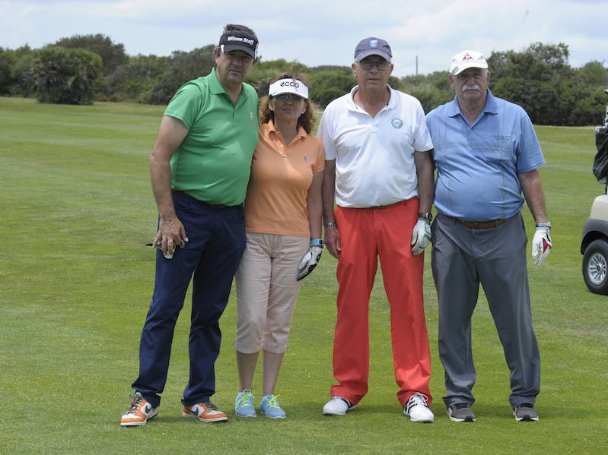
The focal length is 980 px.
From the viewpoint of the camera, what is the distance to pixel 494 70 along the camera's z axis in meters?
64.7

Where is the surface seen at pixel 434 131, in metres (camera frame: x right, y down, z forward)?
(0.74, -0.54, 5.53)

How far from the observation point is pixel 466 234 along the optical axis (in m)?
5.51

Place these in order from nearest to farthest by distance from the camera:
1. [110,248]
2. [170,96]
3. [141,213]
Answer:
[110,248] → [141,213] → [170,96]

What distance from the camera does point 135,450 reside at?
439cm

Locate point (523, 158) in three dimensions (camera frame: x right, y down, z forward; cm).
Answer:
(123, -39, 548)

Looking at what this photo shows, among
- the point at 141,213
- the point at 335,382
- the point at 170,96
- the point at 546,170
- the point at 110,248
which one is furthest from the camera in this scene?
the point at 170,96

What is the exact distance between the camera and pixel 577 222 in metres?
15.6

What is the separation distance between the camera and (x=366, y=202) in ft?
18.0

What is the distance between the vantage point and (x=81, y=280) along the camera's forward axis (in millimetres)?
10684

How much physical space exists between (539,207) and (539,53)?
6390 cm

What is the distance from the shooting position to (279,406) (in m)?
5.56

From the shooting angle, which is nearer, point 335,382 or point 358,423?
point 358,423

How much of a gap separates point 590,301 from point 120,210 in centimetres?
883

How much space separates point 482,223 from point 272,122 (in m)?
1.31

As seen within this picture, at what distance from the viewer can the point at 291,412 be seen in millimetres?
5548

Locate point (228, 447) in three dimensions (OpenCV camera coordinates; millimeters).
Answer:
(-347, 1014, 4529)

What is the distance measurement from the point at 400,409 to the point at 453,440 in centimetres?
88

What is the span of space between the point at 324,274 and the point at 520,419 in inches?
239

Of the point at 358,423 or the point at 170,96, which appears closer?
the point at 358,423

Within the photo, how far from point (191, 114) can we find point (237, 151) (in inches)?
12.8

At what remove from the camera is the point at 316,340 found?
319 inches

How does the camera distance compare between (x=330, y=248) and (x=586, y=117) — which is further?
(x=586, y=117)
